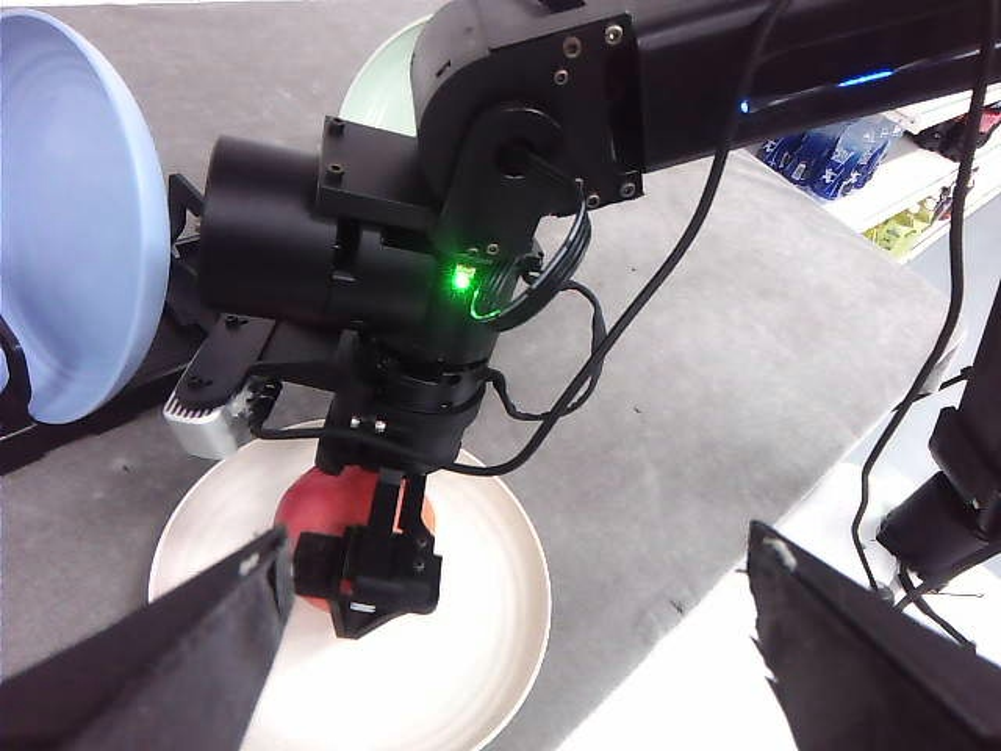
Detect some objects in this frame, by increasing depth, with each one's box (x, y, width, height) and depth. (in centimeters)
- white plate: [149, 441, 402, 310], 36.7 cm
- light blue plate: [0, 11, 169, 413], 37.7 cm
- white plate: [339, 16, 91, 120], 58.2 cm
- blue plastic package: [810, 117, 69, 83], 174.7 cm

